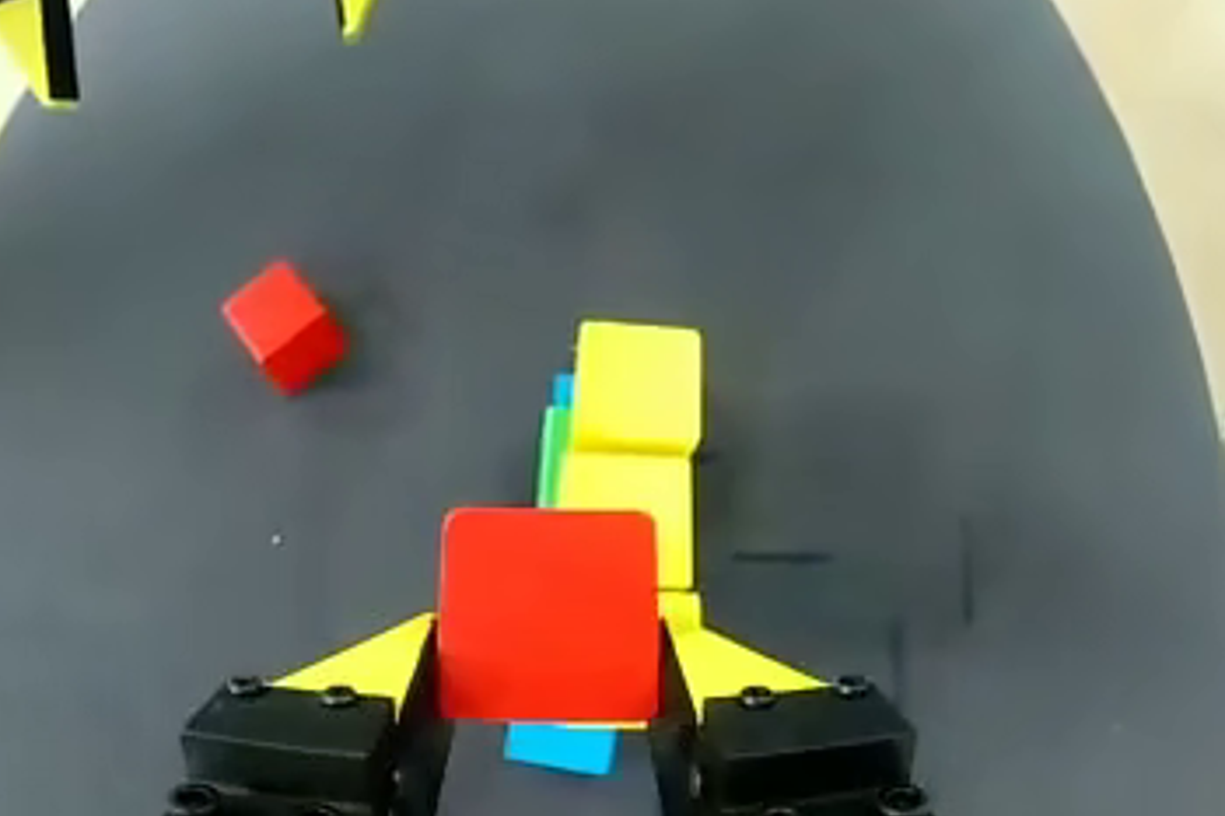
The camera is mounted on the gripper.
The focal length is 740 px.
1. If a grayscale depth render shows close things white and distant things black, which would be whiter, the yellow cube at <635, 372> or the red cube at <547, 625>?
the red cube
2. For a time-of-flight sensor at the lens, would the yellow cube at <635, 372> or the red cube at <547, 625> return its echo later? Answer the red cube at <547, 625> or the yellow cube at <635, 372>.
the yellow cube
